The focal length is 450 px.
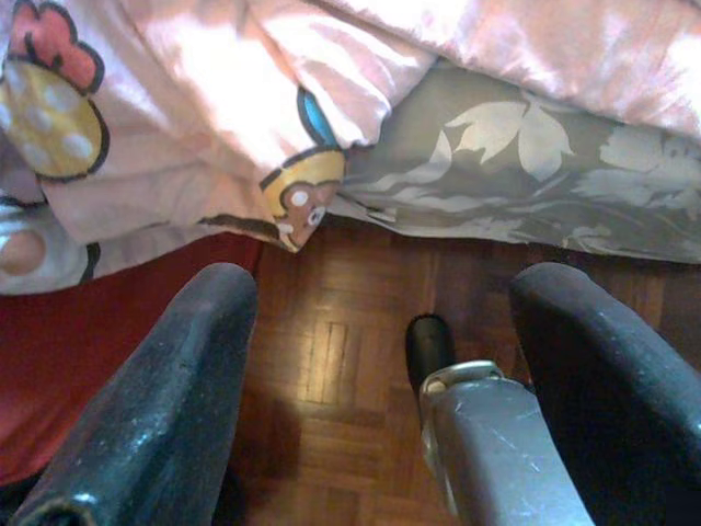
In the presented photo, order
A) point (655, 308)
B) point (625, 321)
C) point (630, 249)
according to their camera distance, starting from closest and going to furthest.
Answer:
point (625, 321), point (630, 249), point (655, 308)

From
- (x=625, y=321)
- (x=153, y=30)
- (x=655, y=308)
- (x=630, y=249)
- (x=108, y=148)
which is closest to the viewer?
(x=625, y=321)

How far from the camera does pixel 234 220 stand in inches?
11.53

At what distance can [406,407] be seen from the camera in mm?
665

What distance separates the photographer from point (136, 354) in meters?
0.065

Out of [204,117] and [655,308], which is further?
[655,308]

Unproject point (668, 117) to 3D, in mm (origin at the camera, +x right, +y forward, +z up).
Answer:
(164, 222, 75)

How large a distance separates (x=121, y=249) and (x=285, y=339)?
0.382m

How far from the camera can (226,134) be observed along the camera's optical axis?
0.220m

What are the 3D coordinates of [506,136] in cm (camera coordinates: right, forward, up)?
(9.4, 26.1, 7.6)

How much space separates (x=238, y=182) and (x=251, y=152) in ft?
0.161

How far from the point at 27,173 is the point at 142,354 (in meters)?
0.281

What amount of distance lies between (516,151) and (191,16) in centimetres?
19.4

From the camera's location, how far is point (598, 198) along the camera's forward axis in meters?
0.303

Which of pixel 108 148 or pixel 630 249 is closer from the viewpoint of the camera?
pixel 108 148

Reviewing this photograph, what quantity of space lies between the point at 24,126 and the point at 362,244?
1.570 feet

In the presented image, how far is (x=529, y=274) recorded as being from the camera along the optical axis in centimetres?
9.7

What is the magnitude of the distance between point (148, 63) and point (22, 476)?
0.413 meters

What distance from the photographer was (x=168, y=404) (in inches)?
2.26

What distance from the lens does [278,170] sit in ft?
0.745

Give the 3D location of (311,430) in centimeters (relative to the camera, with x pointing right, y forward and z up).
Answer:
(-6.0, 68.1, -26.1)

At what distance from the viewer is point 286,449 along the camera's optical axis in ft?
2.246
